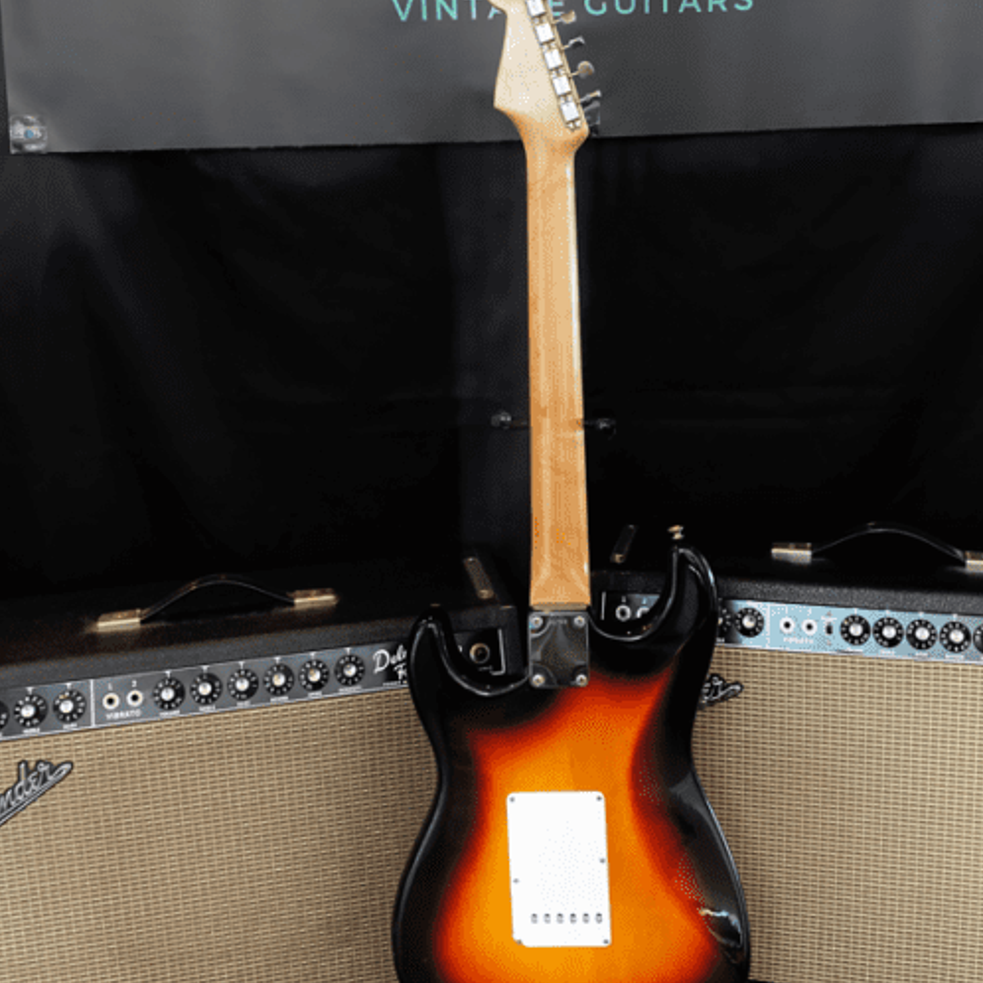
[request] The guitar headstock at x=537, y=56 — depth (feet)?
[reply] 4.3 feet
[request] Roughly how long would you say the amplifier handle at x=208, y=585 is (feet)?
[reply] 0.7 feet
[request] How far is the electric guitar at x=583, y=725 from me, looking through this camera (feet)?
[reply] 4.2 feet
